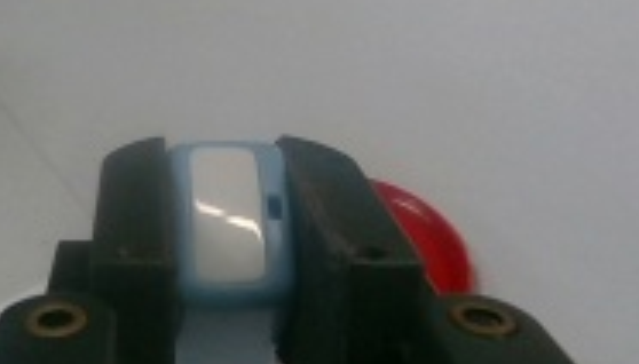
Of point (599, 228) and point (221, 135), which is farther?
point (221, 135)

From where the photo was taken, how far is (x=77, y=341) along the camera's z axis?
0.064 metres

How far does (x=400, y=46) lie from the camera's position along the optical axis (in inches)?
13.76

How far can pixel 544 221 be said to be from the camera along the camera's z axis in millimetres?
277

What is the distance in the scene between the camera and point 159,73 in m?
0.325

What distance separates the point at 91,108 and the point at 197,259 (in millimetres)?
237

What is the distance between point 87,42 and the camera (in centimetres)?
34.0

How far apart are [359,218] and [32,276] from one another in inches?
7.37

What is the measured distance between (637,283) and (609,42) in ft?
0.454

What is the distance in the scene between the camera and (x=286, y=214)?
0.092 metres

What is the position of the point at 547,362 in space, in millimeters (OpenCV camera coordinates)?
(19, 15, 70)

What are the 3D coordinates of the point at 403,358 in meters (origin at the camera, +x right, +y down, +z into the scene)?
(0.008, 0.018, 0.078)

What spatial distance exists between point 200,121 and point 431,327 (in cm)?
24.0

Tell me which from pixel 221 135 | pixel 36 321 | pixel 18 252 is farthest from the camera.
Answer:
pixel 221 135

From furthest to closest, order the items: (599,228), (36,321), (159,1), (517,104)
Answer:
(159,1)
(517,104)
(599,228)
(36,321)

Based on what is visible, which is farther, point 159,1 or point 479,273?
point 159,1

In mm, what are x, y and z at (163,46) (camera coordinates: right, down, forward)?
(-73, -63, 341)

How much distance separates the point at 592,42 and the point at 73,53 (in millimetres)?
232

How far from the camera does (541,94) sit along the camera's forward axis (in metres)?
0.329

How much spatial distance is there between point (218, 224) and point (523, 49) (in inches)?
11.30

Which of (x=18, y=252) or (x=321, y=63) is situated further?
(x=321, y=63)

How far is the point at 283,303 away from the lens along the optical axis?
0.291ft

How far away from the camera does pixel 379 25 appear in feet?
1.185
